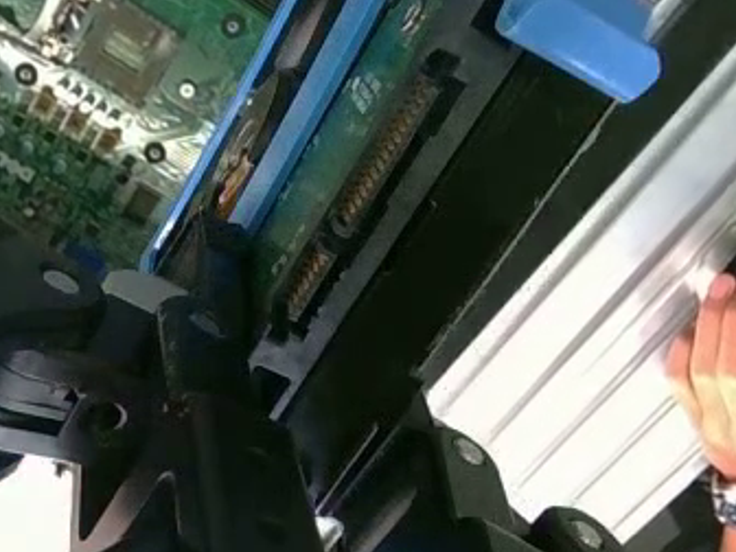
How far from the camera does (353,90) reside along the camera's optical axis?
144 mm

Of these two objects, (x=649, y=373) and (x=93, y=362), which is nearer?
(x=93, y=362)

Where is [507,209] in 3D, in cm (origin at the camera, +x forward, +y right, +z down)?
(12.3, 1.8, -0.9)

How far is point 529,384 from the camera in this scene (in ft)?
1.832

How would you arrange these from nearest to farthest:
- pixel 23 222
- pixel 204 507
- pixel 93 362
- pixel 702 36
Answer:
pixel 204 507 < pixel 93 362 < pixel 702 36 < pixel 23 222

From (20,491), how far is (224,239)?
1.556 ft

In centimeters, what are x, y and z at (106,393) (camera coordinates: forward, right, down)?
(10.5, -3.3, 1.5)

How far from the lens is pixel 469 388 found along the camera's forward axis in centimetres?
55.4

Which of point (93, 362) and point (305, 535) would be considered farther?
point (93, 362)

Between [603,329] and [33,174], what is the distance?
34.3cm

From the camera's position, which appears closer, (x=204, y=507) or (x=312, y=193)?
(x=204, y=507)

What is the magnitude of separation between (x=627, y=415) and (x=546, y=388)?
0.191 feet

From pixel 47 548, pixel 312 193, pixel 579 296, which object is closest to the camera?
pixel 312 193

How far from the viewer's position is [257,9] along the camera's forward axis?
1.385 ft

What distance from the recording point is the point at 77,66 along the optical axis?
1.389 feet

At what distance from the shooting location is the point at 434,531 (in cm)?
11.1

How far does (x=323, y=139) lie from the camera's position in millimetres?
149

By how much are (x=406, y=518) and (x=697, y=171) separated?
43.9cm

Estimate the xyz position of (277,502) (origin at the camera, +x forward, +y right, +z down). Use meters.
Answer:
(0.083, -0.009, 0.022)

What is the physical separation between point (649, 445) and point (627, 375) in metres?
0.058

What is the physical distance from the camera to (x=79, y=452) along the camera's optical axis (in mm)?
103

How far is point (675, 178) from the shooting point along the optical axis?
51.4cm

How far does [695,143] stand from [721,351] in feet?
0.372
